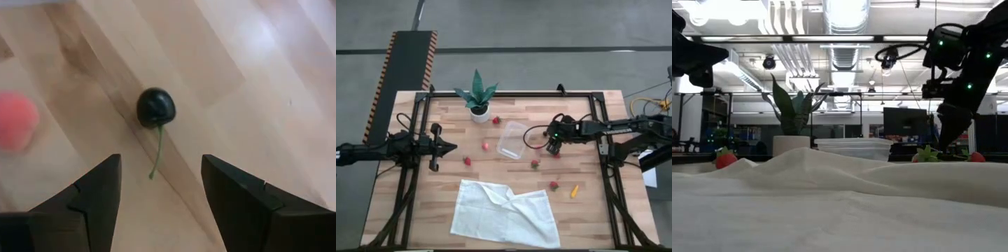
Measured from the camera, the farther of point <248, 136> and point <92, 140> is point <248, 136>.
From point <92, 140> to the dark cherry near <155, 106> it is 4.5 centimetres.
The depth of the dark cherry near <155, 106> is 14.1 centimetres.
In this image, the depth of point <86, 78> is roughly 14.4 centimetres.
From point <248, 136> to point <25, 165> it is 15.2 centimetres.
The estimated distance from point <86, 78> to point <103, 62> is 1.7 centimetres.
